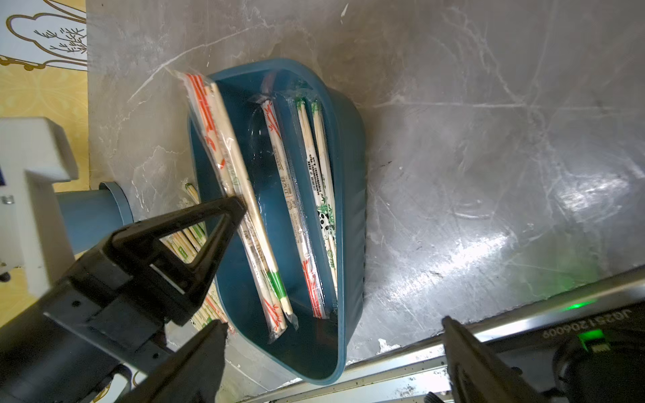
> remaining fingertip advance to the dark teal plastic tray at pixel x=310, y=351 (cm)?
7.8 centimetres.
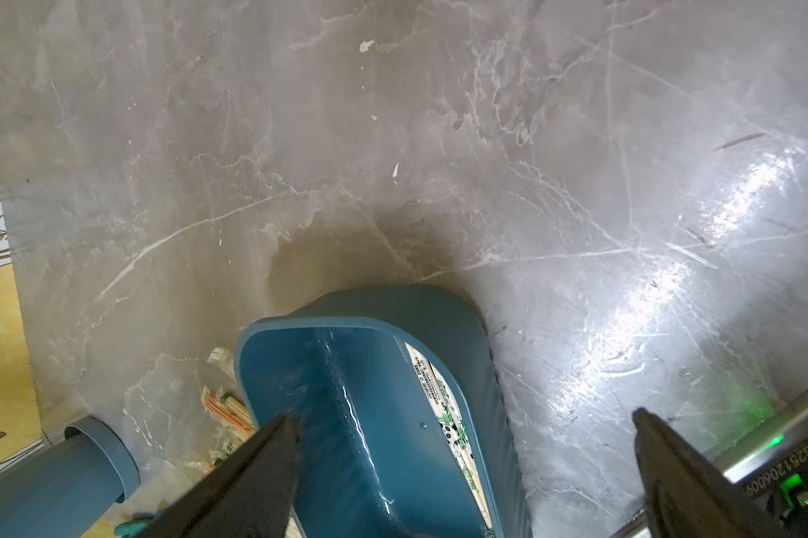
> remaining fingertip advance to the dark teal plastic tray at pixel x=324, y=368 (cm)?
13.7 centimetres.
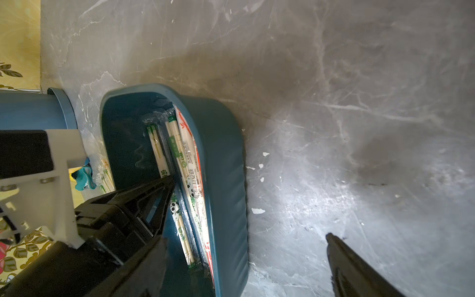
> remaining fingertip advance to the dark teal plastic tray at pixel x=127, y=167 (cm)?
11.0 centimetres.
